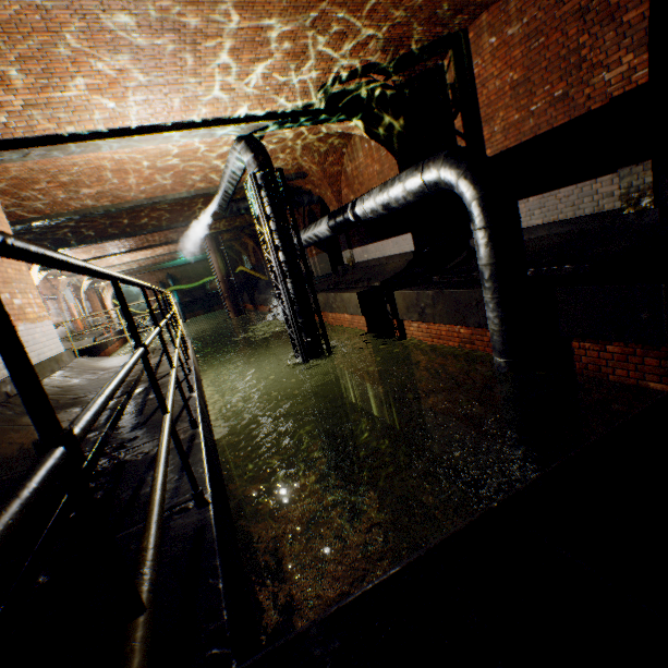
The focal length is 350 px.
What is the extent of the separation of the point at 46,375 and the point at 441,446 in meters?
8.22

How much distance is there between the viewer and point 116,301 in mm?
44362

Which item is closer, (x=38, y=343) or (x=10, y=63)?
(x=10, y=63)

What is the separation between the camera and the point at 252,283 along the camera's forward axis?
3559cm

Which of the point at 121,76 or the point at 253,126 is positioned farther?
the point at 253,126

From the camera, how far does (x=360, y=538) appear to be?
25.9 feet

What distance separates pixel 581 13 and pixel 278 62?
4731 millimetres

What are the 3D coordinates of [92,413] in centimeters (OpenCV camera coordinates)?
(-52, 17, 74)

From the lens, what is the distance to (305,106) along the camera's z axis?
308 inches

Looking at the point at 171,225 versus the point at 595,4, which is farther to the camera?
the point at 171,225

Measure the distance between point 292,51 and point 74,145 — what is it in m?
4.35

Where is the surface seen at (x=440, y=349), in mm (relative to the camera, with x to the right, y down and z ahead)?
(2176, 319, 7143)

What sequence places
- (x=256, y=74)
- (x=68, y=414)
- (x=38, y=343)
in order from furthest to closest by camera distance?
(x=256, y=74) → (x=38, y=343) → (x=68, y=414)

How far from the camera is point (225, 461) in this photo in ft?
21.2

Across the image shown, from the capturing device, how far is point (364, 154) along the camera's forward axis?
11514 millimetres

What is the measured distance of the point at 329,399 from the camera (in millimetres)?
9062

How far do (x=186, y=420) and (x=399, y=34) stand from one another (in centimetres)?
773

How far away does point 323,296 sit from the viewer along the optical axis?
12461 mm

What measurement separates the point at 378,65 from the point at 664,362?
288 inches

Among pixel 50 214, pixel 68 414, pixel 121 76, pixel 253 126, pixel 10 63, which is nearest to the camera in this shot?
pixel 68 414

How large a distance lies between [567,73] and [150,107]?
7191 millimetres

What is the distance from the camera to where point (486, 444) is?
704 cm

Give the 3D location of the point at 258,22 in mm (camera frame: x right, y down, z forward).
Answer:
(-1143, -4724, 5320)
